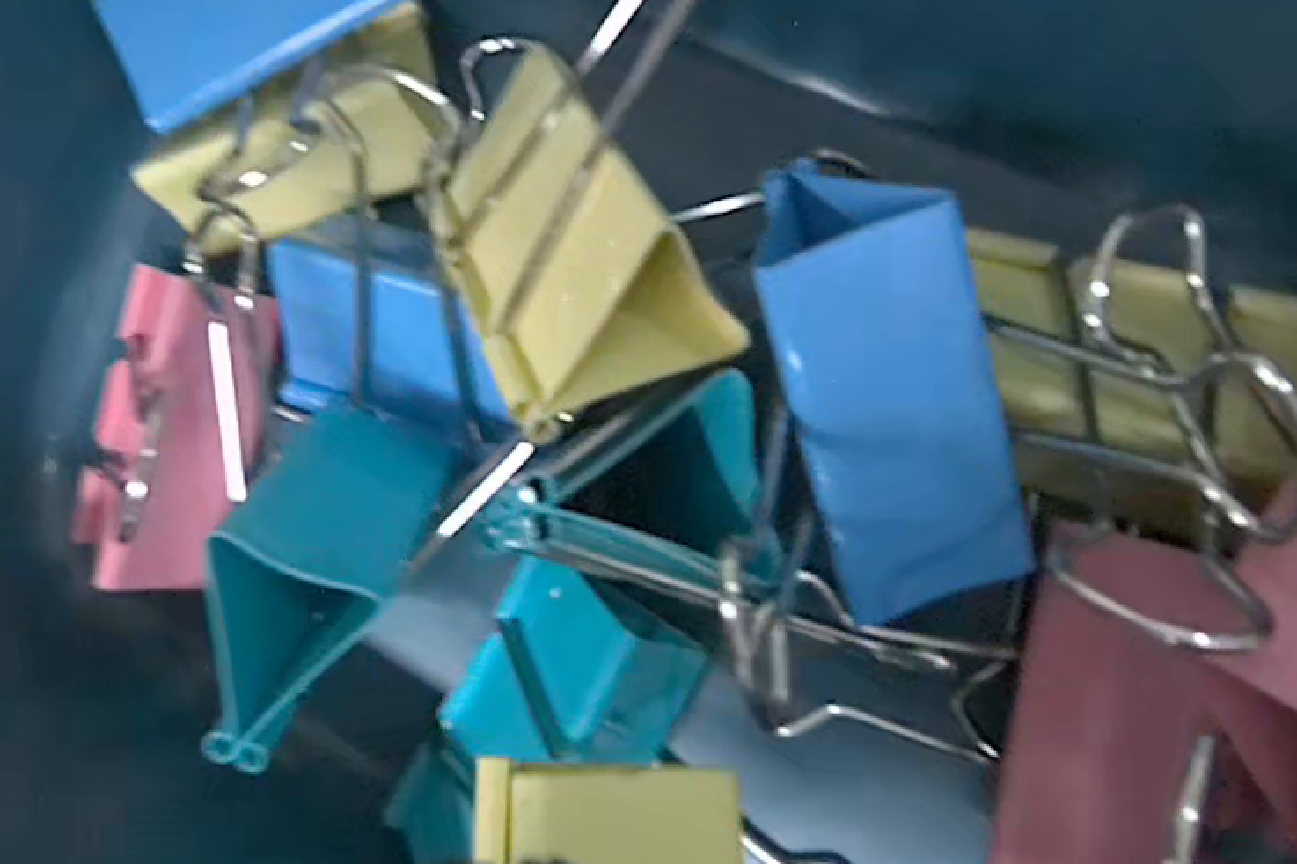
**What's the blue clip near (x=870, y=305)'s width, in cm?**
2.5 cm

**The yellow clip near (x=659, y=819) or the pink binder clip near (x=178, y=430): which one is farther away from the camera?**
The pink binder clip

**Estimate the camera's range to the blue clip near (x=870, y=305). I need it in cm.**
14.5 cm

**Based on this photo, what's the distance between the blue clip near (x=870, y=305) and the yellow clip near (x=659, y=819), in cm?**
7.1 cm

